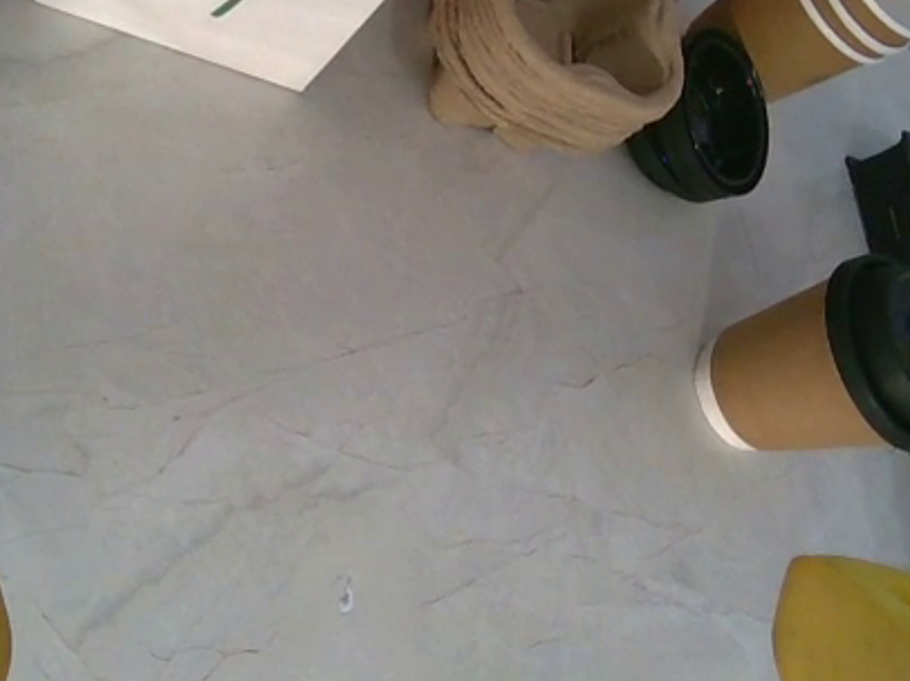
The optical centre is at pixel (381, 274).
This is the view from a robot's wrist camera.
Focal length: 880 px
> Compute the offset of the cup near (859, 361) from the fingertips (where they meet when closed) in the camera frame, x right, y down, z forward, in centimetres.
(19.9, 0.2, 27.3)
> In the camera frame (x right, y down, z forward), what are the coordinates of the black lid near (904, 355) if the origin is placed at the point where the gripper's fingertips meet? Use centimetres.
(21.5, -0.2, 26.8)
